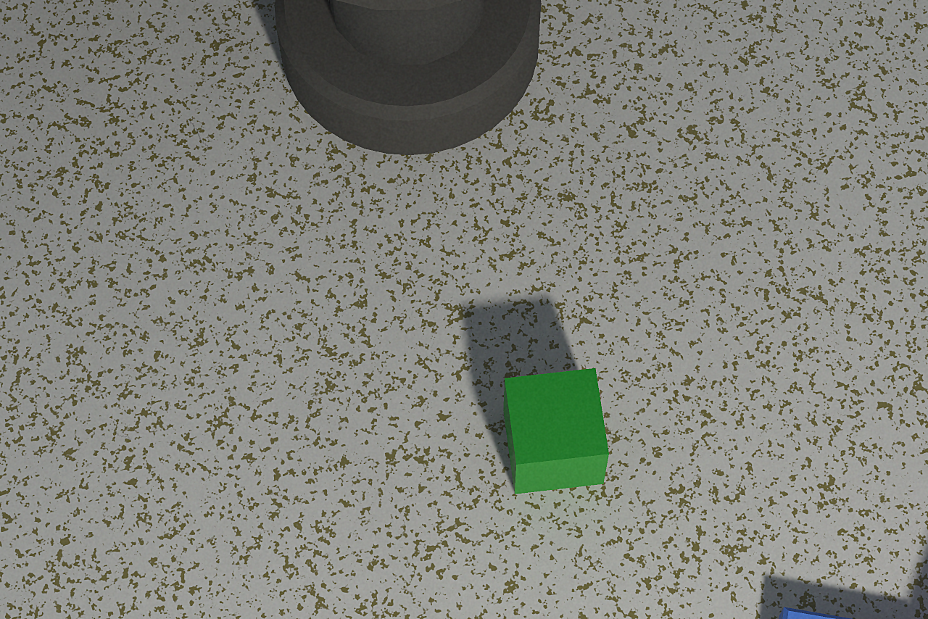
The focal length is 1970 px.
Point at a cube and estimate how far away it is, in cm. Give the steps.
Position in the image: (555, 430)
Edge pixels: (549, 373), (562, 488)
Span in the image = sqrt((562 - 549)^2 + (488 - 373)^2) = 116 px
True span ≈ 4.3 cm
Distance = focal length * true span / span in the image = 1970 * 4.3 / 116 = 73.0 cm
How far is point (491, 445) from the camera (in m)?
0.716
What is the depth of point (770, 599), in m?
0.692
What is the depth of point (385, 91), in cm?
73.5
